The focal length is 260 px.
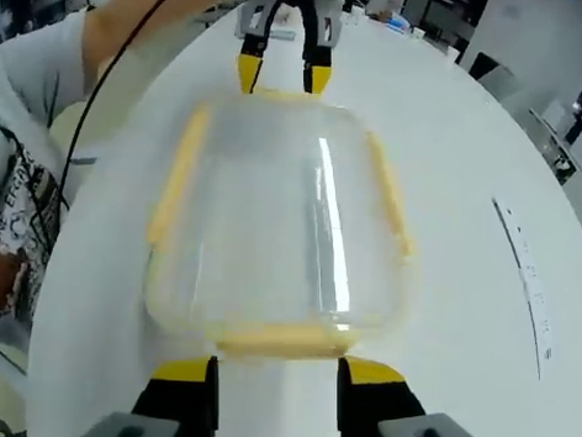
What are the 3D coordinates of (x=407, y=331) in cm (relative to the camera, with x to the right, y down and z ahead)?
(9.9, 9.2, 18.7)

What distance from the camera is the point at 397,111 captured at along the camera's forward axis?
410 millimetres

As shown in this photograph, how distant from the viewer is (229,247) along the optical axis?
0.207 meters

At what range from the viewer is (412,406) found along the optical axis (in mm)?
62

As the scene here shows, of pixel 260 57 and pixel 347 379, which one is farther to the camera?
pixel 260 57

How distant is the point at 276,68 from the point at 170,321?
1.484 feet

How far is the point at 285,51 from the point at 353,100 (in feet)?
0.804

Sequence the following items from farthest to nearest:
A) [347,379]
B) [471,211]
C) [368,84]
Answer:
[368,84] > [471,211] > [347,379]

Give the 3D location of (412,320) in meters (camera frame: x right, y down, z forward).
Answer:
(0.106, 0.085, 0.194)

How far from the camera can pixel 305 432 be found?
132mm

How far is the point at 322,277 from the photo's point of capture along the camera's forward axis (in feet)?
0.673

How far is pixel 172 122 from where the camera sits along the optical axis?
29.6 cm

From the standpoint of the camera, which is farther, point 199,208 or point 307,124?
point 307,124

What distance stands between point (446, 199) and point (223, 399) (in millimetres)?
329

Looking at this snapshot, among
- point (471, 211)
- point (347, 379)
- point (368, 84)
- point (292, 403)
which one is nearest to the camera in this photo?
point (347, 379)

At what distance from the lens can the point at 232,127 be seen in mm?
301

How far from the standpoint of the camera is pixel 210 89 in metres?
0.356

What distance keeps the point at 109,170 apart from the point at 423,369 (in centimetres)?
37.0

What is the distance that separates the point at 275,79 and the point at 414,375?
1.481ft

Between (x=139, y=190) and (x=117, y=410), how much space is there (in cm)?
20.0

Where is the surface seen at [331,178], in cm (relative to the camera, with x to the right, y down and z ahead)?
(4.3, -4.3, 27.3)

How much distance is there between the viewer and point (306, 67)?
0.233 meters

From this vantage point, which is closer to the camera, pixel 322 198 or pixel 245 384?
pixel 245 384
